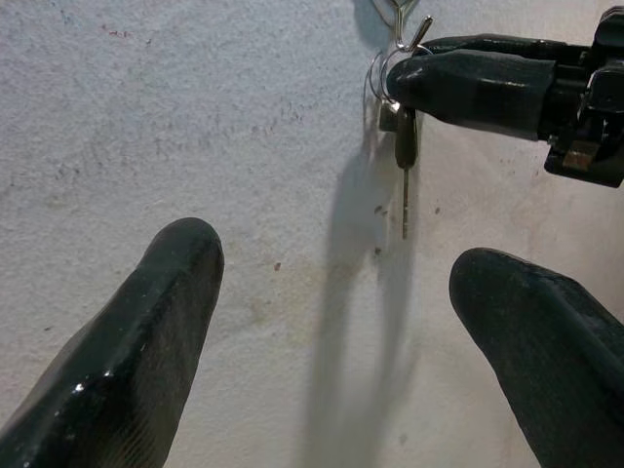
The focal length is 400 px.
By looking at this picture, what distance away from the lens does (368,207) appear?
21.6 centimetres

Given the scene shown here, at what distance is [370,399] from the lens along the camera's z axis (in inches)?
10.84

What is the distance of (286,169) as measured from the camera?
181mm

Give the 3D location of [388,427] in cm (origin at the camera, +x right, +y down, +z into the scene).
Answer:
(5.5, 14.6, 29.9)

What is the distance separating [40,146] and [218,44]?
70 mm

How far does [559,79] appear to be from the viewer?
13.9cm

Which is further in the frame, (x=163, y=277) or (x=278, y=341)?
(x=278, y=341)

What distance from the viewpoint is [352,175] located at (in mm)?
203

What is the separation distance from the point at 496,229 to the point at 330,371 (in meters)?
0.161

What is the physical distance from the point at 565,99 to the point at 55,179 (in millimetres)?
176

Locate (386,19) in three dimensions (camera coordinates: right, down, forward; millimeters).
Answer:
(32, -99, 182)

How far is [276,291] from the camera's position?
7.92 inches

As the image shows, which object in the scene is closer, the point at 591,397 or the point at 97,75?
the point at 591,397

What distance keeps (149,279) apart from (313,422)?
0.693ft

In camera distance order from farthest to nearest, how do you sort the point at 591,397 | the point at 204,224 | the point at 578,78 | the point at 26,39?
the point at 578,78, the point at 26,39, the point at 204,224, the point at 591,397

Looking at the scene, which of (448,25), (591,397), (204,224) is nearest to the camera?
(591,397)

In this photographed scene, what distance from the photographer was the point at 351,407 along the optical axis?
0.873ft

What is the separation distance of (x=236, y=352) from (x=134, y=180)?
0.099 metres

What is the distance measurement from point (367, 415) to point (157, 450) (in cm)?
23.9

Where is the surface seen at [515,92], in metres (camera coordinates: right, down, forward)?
(0.072, -0.051, 0.142)

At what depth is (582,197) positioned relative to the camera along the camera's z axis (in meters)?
0.357

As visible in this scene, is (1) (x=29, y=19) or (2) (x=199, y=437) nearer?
(1) (x=29, y=19)

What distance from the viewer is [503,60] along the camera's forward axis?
146mm
